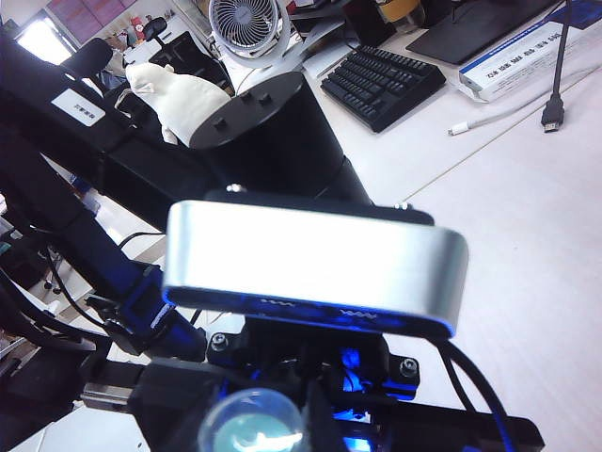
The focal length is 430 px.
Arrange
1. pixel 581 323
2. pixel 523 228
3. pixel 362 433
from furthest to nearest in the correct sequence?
1. pixel 523 228
2. pixel 581 323
3. pixel 362 433

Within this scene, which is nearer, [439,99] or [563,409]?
[563,409]

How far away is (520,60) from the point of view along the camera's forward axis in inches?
22.14

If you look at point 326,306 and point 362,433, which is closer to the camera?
point 326,306

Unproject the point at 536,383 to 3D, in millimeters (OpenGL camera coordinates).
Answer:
(156, -108, -291)

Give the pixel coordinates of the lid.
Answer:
(252, 427)

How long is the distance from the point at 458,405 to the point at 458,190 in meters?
0.247

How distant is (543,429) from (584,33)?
49.3 centimetres

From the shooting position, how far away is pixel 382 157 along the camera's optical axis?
632mm

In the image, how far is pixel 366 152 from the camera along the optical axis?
0.672m

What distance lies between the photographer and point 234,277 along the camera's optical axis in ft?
0.306

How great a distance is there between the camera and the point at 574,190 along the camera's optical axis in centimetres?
39.0

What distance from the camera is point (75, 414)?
23.56 inches

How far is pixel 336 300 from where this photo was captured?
92 mm

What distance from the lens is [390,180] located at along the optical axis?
0.575m

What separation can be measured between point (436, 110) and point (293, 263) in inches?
23.98

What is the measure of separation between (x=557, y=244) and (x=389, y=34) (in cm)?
79.1

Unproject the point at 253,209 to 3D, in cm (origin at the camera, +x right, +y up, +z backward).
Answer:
(-1.2, 0.3, -9.6)
